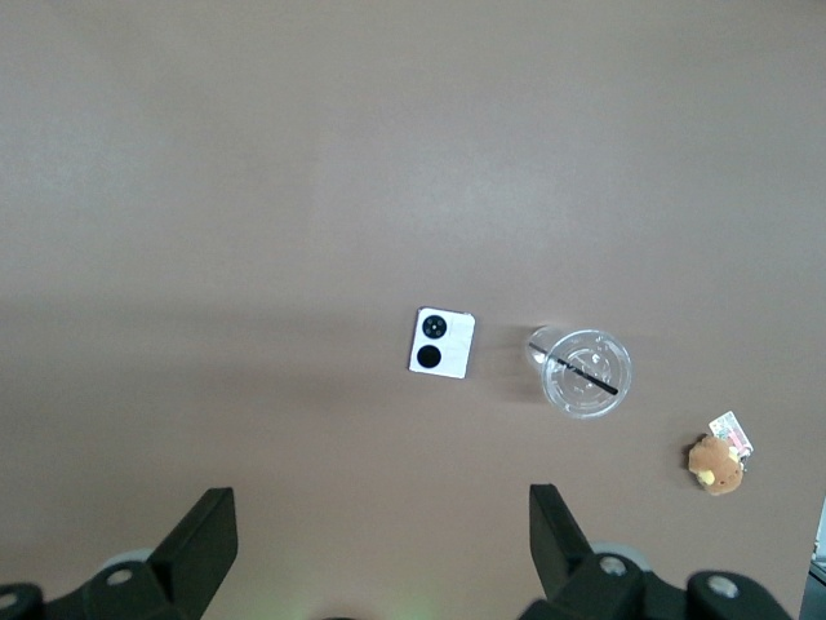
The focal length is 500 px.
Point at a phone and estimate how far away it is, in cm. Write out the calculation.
Position in the image: (443, 336)
Edge pixels: (436, 375), (447, 310)
Span in pixels = √((447 - 436)² + (375 - 310)²) = 66 px
Actual span ≈ 8.6 cm
Distance = focal length · actual span / span in pixels = 500 · 8.6 / 66 = 65.2 cm
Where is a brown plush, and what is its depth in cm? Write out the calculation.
Position in the image: (718, 468)
Edge pixels: (698, 480), (733, 452)
Span in pixels = √((733 - 698)² + (480 - 452)²) = 45 px
Actual span ≈ 5.9 cm
Distance = focal length · actual span / span in pixels = 500 · 5.9 / 45 = 65.6 cm
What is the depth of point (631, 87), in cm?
62.8
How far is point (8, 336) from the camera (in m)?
0.64
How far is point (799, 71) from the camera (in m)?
0.63
